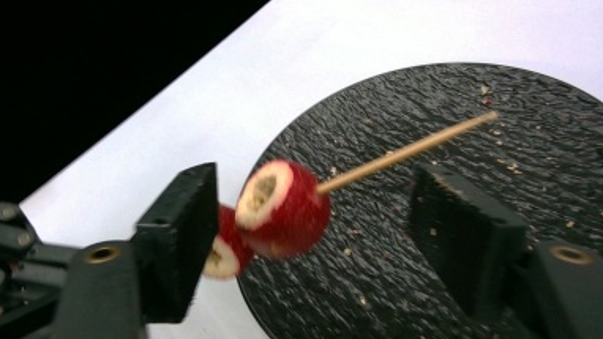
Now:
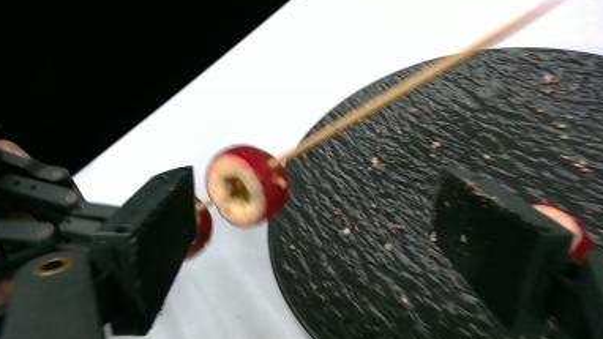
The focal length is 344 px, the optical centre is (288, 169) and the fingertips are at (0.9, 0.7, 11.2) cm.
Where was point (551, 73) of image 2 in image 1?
[487, 85]
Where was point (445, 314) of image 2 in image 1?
[400, 312]
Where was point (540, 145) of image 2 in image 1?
[480, 151]
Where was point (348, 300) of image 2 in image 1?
[310, 305]
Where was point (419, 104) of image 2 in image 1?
[373, 115]
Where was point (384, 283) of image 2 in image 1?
[344, 286]
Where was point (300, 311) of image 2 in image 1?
[264, 319]
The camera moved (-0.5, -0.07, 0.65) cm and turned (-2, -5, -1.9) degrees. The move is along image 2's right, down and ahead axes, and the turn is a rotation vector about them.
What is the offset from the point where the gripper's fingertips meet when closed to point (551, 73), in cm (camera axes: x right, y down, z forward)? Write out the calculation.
Match in image 1: (487, 85)
Lens distortion: small, but there's too little parallax to triangulate reliably
Estimated depth ≈ 19.0 cm
Right of the camera ≈ 14.7 cm
Down from the camera ≈ -5.4 cm
Offset = (right, down, depth) − fingertips = (14.7, -5.4, 19.0) − (0.9, 0.7, 11.2) = (13.8, -6.1, 7.8) cm
Between the fingers? no
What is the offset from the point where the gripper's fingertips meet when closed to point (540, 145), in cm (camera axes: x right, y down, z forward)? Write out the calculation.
Match in image 1: (480, 151)
Lens distortion: small, but there's too little parallax to triangulate reliably
Estimated depth ≈ 17.4 cm
Right of the camera ≈ 12.9 cm
Down from the camera ≈ -1.2 cm
Offset = (right, down, depth) − fingertips = (12.9, -1.2, 17.4) − (0.9, 0.7, 11.2) = (12.0, -1.9, 6.2) cm
Between the fingers? no
